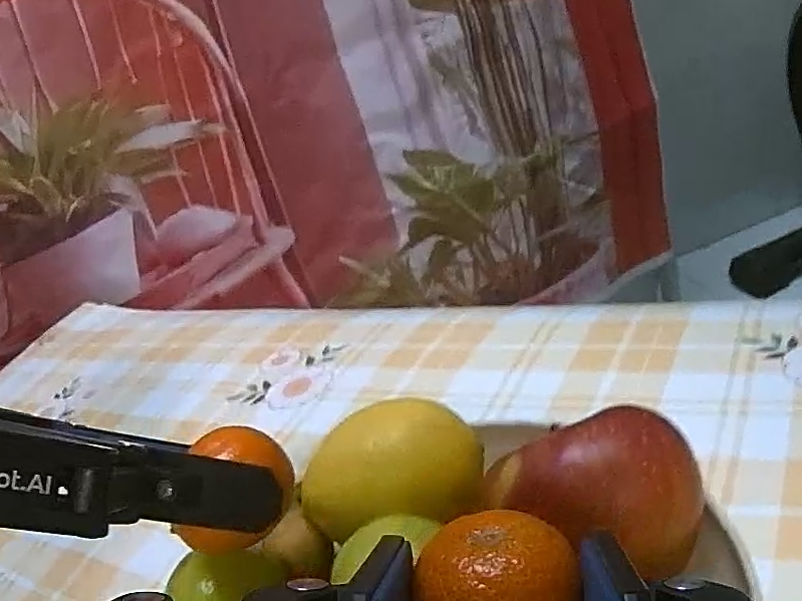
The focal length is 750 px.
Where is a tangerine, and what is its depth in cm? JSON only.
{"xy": [494, 577], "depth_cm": 12.5}
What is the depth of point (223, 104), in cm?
65.9
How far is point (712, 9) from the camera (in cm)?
119.7
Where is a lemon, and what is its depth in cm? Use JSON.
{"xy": [406, 455], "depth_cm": 23.7}
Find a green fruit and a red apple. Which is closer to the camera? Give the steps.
Green fruit: at (210, 582), depth ≈ 21.5 cm
Red apple: at (622, 473), depth ≈ 19.1 cm
Depths: 19.1 < 21.5
Answer: red apple
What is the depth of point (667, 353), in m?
0.339
